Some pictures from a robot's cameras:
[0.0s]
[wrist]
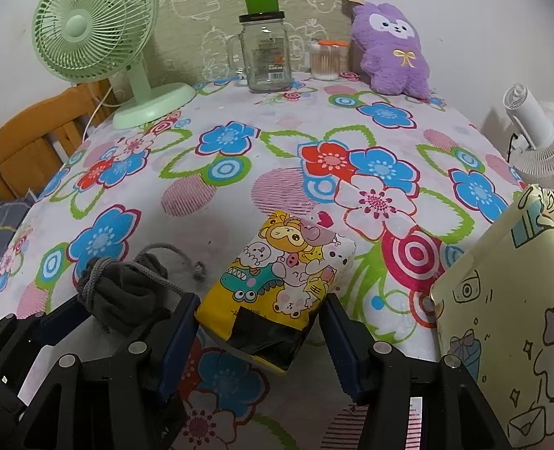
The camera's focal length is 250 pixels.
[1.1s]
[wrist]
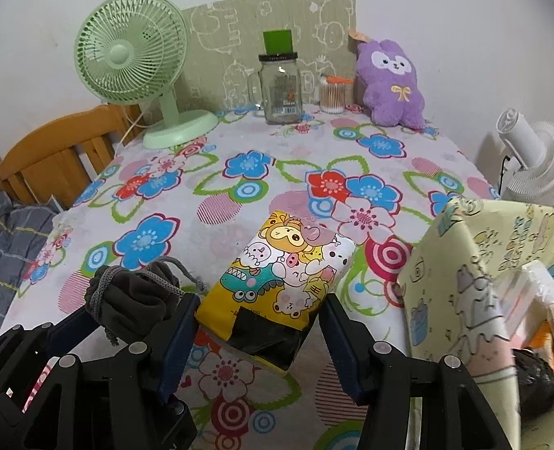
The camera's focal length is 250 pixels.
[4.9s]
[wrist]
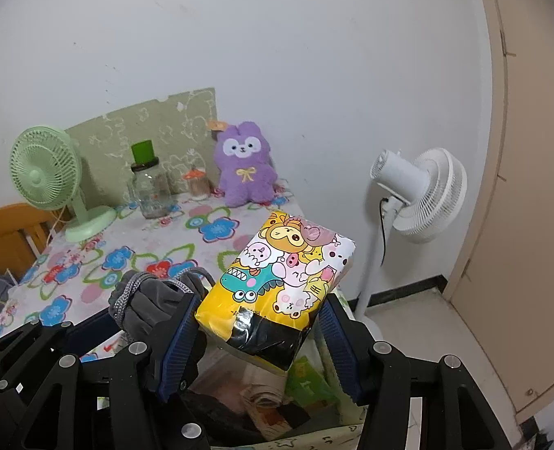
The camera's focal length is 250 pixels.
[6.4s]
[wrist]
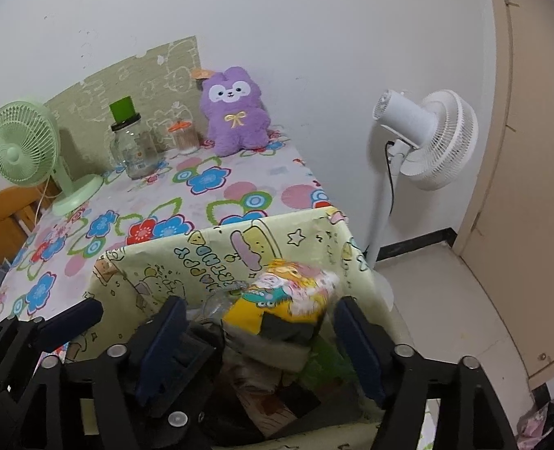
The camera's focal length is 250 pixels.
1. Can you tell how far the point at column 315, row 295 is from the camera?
I'd say 5.8 inches.
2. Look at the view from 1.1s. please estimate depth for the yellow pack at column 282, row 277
Looks like 4.4 inches.
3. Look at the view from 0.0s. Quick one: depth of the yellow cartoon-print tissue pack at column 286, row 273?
4.4 inches or so.
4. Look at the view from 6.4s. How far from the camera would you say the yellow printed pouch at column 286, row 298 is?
Its depth is about 5.6 inches.
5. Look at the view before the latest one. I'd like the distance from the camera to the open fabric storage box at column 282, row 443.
I'd say 4.2 inches.
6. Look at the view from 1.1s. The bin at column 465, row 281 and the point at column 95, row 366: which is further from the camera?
The bin at column 465, row 281 is the farther one.
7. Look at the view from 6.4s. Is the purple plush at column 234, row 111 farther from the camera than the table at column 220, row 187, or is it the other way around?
The purple plush is more distant.
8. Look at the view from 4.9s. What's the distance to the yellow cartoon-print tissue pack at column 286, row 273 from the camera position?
4.4 inches from the camera.
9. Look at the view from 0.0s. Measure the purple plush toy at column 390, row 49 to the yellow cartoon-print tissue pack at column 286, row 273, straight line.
They're about 16.6 inches apart.
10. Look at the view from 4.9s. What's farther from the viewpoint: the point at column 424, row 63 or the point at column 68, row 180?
The point at column 424, row 63, I'd say.
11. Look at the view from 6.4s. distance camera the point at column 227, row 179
It's about 16.9 inches away.
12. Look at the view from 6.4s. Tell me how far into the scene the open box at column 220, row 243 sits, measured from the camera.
About 7.0 inches from the camera.
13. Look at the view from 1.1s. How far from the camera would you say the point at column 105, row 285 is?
I'd estimate 4.6 inches.
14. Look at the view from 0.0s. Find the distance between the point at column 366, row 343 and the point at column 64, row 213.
12.7 inches or so.
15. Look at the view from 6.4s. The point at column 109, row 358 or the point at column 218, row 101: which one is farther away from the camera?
I'd go with the point at column 218, row 101.
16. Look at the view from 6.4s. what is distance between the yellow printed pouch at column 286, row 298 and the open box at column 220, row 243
Roughly 2.6 inches.
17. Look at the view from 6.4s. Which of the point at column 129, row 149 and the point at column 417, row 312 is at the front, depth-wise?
The point at column 129, row 149 is the nearer one.
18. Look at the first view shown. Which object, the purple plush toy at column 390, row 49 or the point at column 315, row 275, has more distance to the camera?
The purple plush toy at column 390, row 49.
